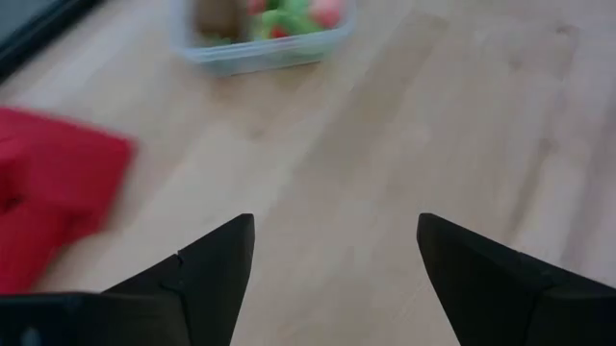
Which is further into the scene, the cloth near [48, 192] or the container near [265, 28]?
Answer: container
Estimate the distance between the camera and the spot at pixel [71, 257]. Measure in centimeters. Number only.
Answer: 25.5
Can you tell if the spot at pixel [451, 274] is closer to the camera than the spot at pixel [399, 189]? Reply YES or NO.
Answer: YES
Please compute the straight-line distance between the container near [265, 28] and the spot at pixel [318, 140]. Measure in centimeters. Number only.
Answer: 11.9
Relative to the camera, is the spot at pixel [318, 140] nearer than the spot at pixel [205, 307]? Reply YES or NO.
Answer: NO
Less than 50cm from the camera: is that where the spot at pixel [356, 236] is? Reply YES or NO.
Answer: YES
